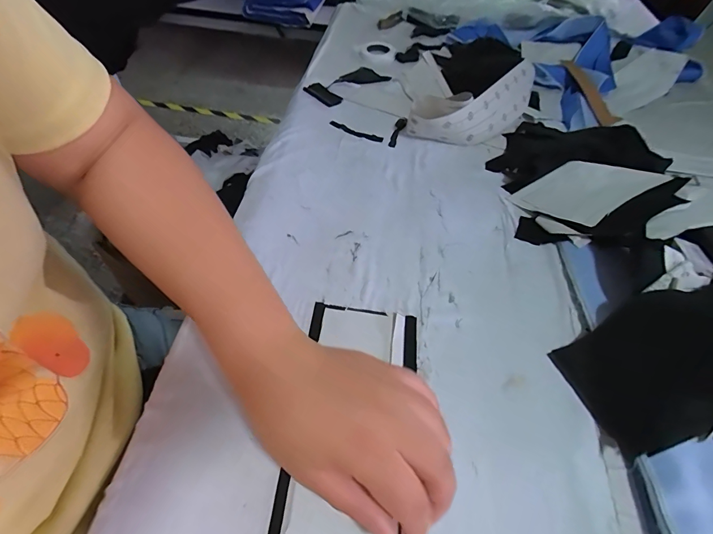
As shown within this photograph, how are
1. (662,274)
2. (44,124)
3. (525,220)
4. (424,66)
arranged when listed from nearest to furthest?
(44,124), (662,274), (525,220), (424,66)

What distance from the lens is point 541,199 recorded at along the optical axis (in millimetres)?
412

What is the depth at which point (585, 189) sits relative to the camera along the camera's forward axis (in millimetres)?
408

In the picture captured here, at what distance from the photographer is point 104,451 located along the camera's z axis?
0.800 feet

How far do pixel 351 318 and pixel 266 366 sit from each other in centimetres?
13.0

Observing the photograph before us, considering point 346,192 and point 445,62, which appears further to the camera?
point 445,62

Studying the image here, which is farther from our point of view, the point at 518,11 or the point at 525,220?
the point at 518,11

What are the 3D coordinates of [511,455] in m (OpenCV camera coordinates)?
(0.109, 0.132, 0.261)

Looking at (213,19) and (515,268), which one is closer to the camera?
(515,268)

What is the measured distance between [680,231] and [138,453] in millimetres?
470

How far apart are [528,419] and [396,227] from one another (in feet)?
0.692

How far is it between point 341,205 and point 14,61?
0.271 metres

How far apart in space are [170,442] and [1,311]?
130 millimetres

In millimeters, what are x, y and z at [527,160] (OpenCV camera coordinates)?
(195, -121, 426)

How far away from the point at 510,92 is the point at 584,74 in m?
0.165

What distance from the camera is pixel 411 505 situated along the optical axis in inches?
7.36

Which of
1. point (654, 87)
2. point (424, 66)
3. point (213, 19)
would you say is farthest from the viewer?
point (213, 19)

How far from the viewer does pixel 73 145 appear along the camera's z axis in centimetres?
23.5

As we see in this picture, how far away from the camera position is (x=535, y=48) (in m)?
0.660

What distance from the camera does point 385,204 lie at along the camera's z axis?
0.415m

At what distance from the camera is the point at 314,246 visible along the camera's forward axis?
1.194 feet

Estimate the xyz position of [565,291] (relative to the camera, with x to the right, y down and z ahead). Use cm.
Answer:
(19.0, 2.2, 34.0)

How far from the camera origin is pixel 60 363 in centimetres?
22.5
